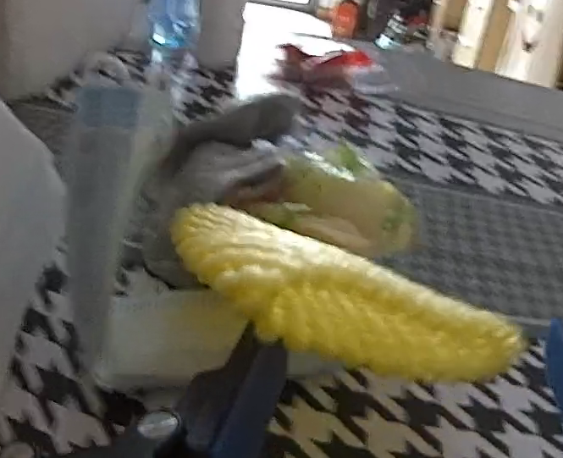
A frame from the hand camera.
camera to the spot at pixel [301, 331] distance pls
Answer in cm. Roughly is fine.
11
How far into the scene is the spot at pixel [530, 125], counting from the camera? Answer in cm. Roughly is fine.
41
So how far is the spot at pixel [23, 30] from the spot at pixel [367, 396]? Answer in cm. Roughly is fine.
30
